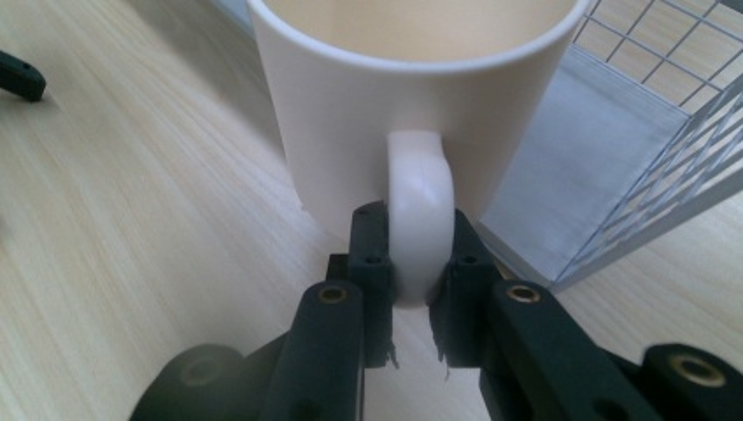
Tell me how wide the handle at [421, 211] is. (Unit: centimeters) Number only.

1.2

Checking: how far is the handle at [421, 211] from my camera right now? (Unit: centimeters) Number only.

7.2

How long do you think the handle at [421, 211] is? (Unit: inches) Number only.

1.4

